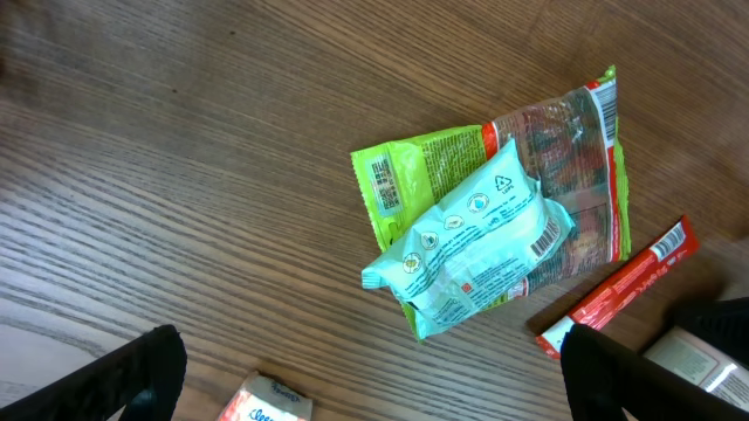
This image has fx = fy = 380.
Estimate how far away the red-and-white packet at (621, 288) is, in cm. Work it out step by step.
Real size ≈ 15.1 cm
Endpoints: (546, 351), (692, 231)
Size in the image = √((692 − 546)² + (351 − 231)²) = 189 px
Distance from the camera = focal length × real size / size in the image = 380 × 15.1 / 189 = 30.4 cm
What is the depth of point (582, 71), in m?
0.251
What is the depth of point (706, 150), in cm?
28.5
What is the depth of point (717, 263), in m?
0.317
